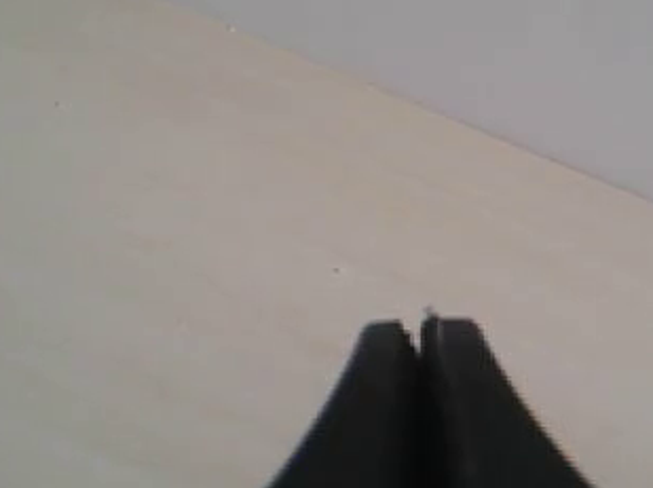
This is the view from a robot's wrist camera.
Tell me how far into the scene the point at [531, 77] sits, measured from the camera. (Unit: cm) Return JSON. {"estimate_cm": 65.8}
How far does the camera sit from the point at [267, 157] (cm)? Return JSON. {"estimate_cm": 58.0}
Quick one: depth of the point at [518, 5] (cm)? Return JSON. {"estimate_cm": 63.1}
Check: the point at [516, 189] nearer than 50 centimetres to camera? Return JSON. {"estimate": false}
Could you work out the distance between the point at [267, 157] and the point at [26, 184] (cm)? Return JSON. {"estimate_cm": 13.8}
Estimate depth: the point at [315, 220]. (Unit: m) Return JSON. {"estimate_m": 0.541}
